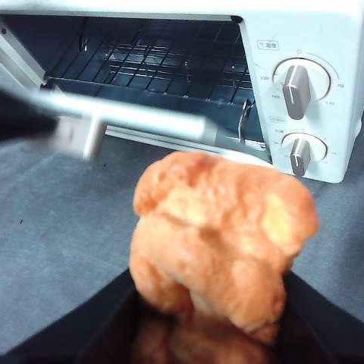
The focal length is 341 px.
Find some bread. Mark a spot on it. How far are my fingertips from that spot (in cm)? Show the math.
Where the fingertips would meet: pixel (208, 262), depth ≈ 12.3 cm
Bread: pixel (223, 228), depth ≈ 9.3 cm
Forward = object depth - fingertip depth = 9.3 - 12.3 = -3.0 cm
Right of the fingertips ≈ 0.4 cm
Down from the fingertips ≈ -1.7 cm
Total distance = sqrt(forward^2 + right^2 + down^2) = sqrt((-3.0)^2 + 0.4^2 + (-1.7)^2) = 3.5 cm
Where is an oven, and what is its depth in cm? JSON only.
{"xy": [320, 30], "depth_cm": 18.3}
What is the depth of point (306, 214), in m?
0.095
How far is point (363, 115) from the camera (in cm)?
37.4
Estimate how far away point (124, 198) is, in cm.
40.7
